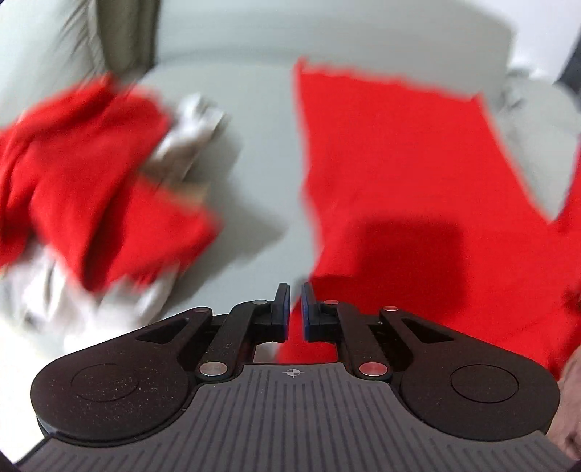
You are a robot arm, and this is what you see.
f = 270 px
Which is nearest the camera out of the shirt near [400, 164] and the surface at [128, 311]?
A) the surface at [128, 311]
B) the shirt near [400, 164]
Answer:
A
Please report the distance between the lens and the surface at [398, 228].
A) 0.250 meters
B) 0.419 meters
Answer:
A
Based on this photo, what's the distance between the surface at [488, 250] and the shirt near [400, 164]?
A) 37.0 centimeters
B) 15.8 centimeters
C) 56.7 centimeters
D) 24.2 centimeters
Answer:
B
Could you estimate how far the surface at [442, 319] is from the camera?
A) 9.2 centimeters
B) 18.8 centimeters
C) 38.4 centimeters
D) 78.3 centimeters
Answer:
B
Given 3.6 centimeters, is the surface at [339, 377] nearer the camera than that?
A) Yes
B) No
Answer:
B
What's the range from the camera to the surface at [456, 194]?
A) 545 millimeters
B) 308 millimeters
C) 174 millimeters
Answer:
B
